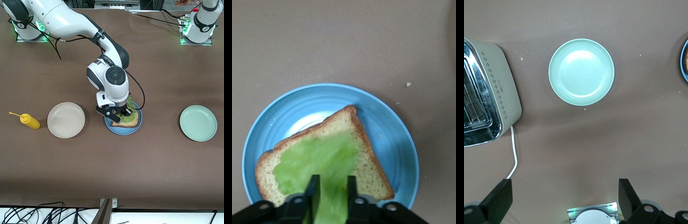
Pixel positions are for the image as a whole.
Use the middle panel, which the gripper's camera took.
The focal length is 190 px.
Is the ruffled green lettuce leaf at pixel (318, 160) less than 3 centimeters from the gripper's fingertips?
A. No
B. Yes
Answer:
A
